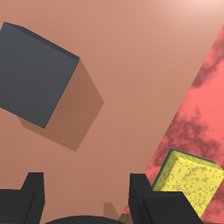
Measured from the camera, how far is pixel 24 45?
0.565ft

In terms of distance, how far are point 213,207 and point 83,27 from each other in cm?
26.7

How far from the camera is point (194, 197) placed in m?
0.274

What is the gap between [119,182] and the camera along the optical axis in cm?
28.7

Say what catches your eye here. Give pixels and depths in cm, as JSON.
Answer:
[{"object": "block", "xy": [26, 74], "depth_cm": 17.8}, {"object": "sponge", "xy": [190, 178], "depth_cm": 26.6}]

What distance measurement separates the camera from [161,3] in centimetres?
23.6

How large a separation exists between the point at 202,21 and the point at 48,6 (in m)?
0.150

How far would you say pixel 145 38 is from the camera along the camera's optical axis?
0.244m

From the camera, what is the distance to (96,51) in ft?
0.790

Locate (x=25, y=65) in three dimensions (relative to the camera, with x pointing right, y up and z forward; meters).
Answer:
(-0.067, 0.036, 0.176)

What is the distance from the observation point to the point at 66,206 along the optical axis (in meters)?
0.288

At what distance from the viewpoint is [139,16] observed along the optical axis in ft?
0.777

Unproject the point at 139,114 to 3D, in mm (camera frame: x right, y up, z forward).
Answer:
(28, -3, 265)
